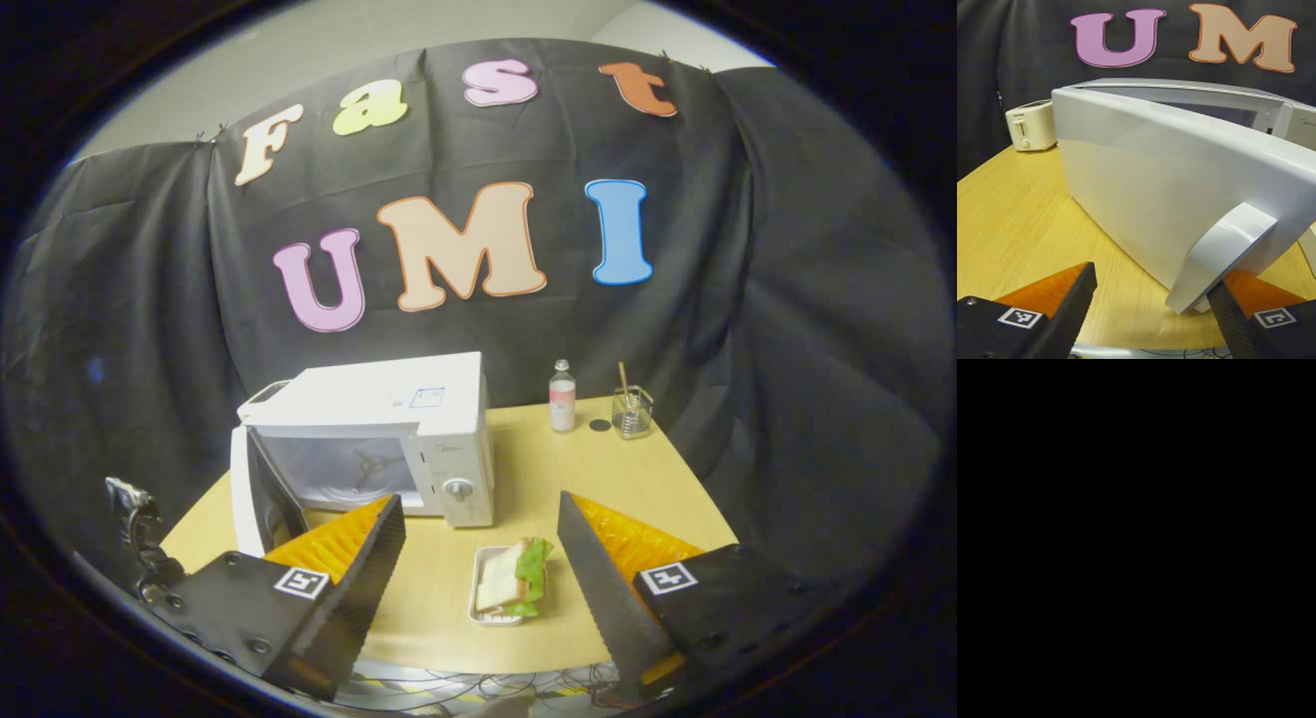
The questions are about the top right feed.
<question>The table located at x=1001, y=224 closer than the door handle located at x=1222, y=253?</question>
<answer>Nope</answer>
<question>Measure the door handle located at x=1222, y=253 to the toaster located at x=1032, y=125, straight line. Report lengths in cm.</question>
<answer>Approximately 63.9 centimeters</answer>
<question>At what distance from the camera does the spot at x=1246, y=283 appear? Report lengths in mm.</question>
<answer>Approximately 104 millimeters</answer>
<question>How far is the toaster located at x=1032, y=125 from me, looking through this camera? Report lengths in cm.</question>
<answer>Approximately 60.2 centimeters</answer>
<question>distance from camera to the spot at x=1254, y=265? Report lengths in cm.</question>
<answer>Approximately 12.0 centimeters</answer>
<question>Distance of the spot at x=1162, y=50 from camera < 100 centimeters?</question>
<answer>Yep</answer>
